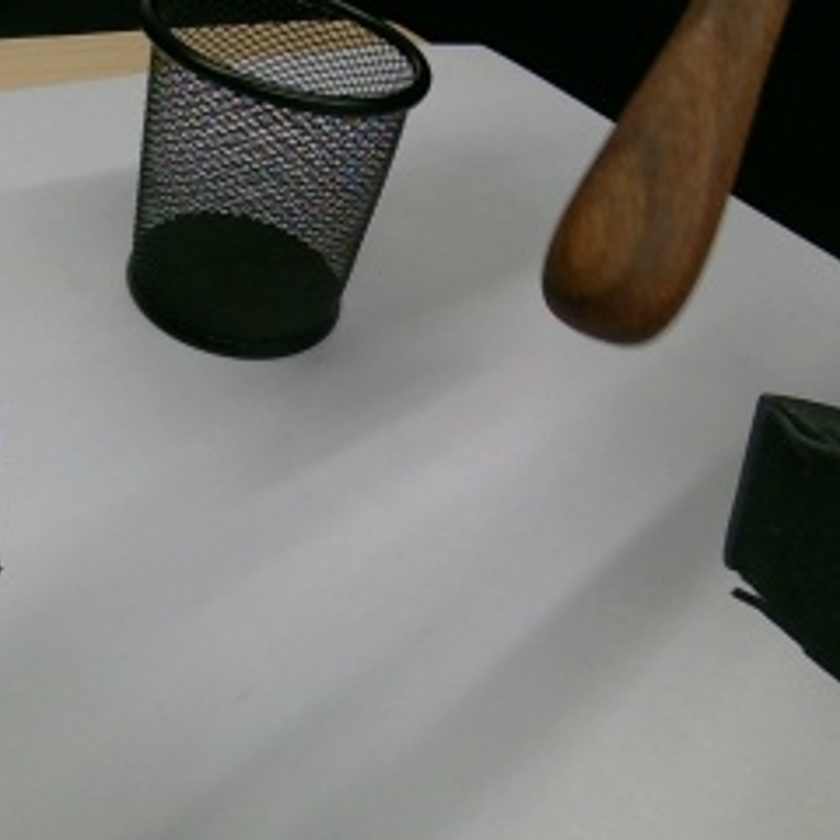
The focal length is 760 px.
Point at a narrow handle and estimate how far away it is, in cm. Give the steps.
Pixel: (635, 232)
Endpoints: (613, 130), (729, 188)
Size in the image = sqrt((729 - 613)^2 + (188 - 130)^2) = 130 px
Physical size ≈ 2.5 cm
Distance from the camera = focal length * physical size / size in the image = 760 * 2.5 / 130 = 14.6 cm
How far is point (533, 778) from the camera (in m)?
0.19
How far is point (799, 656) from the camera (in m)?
0.24
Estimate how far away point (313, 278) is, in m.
0.26
